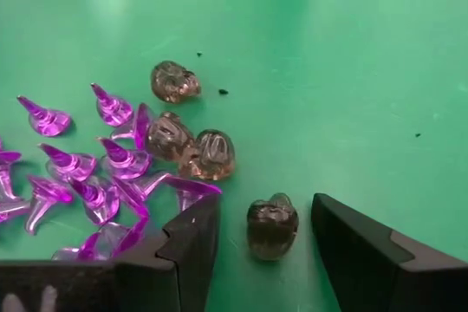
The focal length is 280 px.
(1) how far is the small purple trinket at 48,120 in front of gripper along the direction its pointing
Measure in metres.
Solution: Around 0.042 metres forward.
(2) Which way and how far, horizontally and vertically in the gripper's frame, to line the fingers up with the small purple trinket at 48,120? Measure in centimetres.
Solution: Move 10.7 centimetres left and 2.4 centimetres up.
